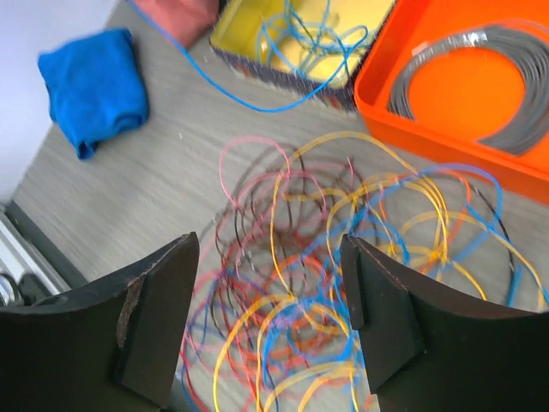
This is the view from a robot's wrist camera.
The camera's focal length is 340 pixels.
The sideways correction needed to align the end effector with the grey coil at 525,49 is 19.6 centimetres to the right.
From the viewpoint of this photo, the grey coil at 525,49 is 25.8 centimetres away.
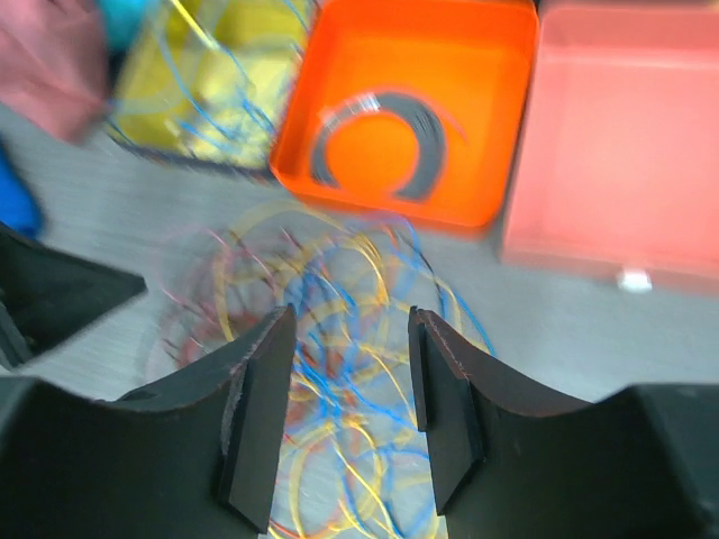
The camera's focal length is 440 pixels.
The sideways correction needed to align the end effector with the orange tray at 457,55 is 9.1 centimetres to the right.
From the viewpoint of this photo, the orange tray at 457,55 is 40.4 centimetres away.
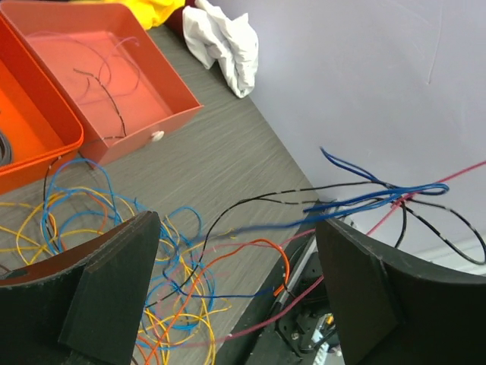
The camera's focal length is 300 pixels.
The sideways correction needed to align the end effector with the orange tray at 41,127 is 23.6 centimetres to the left.
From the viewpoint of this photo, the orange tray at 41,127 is 35.1 centimetres away.
